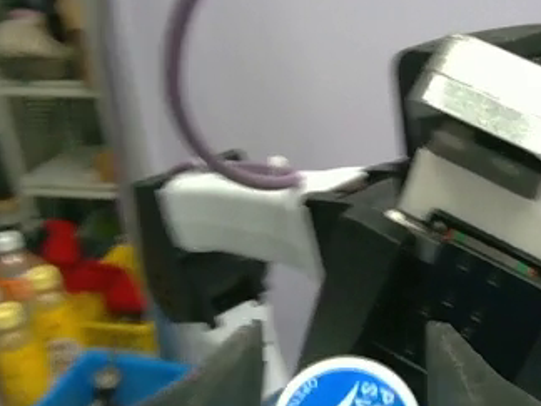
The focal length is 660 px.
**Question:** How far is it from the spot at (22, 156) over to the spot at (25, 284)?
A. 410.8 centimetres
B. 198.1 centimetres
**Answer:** B

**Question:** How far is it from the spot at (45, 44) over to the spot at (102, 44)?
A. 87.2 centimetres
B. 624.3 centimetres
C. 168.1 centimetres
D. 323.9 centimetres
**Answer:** C

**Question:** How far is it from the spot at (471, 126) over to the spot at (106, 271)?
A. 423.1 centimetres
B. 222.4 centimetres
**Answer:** B

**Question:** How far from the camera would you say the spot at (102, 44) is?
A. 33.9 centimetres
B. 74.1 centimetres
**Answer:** B

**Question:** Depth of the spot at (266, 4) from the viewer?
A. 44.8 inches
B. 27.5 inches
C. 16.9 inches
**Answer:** B

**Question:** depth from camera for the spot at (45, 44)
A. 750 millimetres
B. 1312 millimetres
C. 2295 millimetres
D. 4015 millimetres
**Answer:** C

